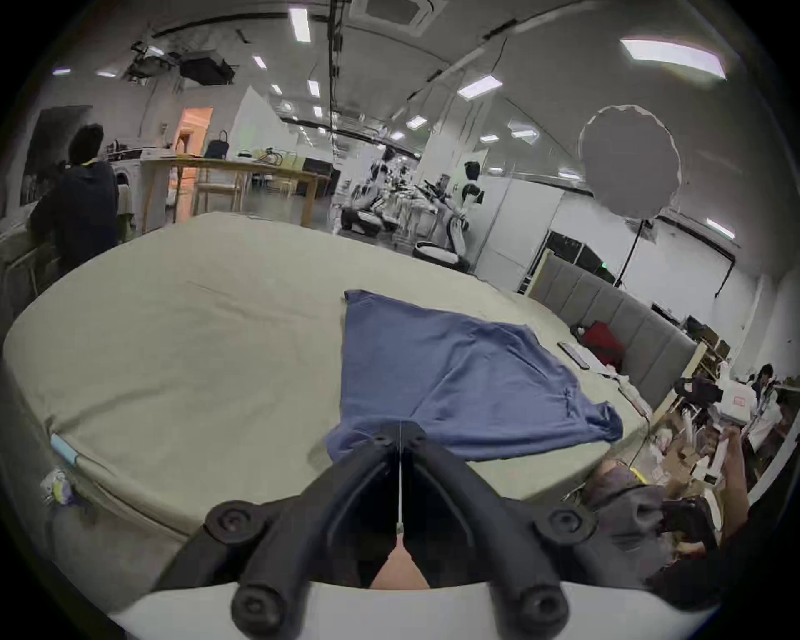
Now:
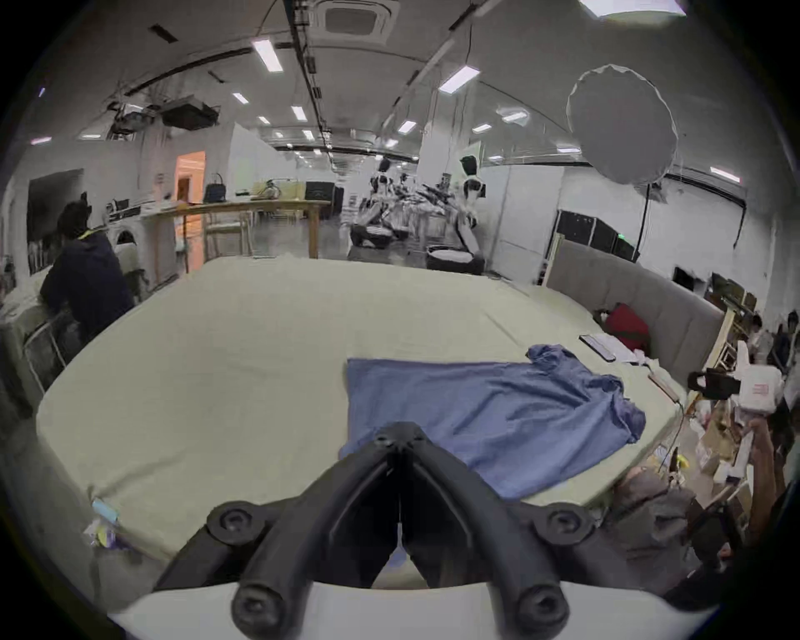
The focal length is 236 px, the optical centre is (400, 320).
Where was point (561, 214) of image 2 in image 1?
[551, 234]
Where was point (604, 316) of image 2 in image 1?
[581, 331]
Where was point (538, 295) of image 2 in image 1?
[520, 301]
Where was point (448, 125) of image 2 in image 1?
[457, 128]
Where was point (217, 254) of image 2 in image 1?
[208, 211]
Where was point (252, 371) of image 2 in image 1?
[246, 314]
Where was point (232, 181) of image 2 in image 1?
[234, 142]
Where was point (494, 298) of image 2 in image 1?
[481, 295]
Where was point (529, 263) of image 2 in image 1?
[512, 274]
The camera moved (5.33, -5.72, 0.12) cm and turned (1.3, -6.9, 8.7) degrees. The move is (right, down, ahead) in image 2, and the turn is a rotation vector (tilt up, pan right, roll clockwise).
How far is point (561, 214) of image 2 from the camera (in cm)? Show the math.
Match in image 1: (551, 234)
Lens distortion: too large to triangulate
Depth ~ 370.5 cm
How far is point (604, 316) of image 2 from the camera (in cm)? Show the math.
Match in image 1: (581, 331)
Lens distortion: too large to triangulate
Depth ~ 86.5 cm
